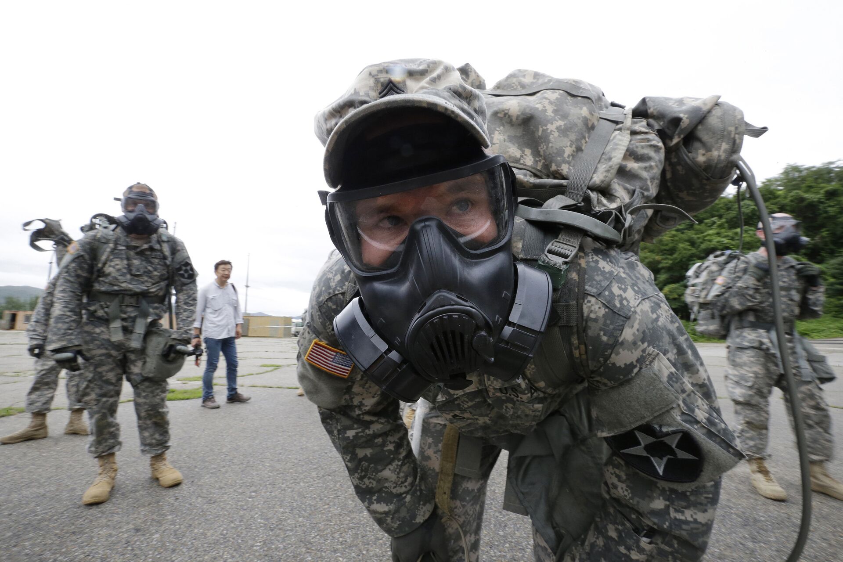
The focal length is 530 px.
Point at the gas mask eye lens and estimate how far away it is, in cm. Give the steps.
Position in the image: (415, 203)
Opposite edges: (337, 232), (511, 196)
Apparent size = √((511 − 337)² + (232 − 196)²) = 178 px
Real size ≈ 20.0 cm
Distance from the camera = focal length × real size / apparent size = 530 × 20.0 / 178 = 59.6 cm
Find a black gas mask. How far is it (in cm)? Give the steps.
Position in the image: (436, 279)
Opposite edges: (417, 176), (456, 387)
Apparent size = √((456 − 417)² + (387 − 176)²) = 215 px
Real size ≈ 22.8 cm
Distance from the camera = focal length × real size / apparent size = 530 × 22.8 / 215 = 56.2 cm
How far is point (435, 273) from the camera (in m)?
0.544
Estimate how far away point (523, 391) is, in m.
0.671
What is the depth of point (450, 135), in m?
0.590
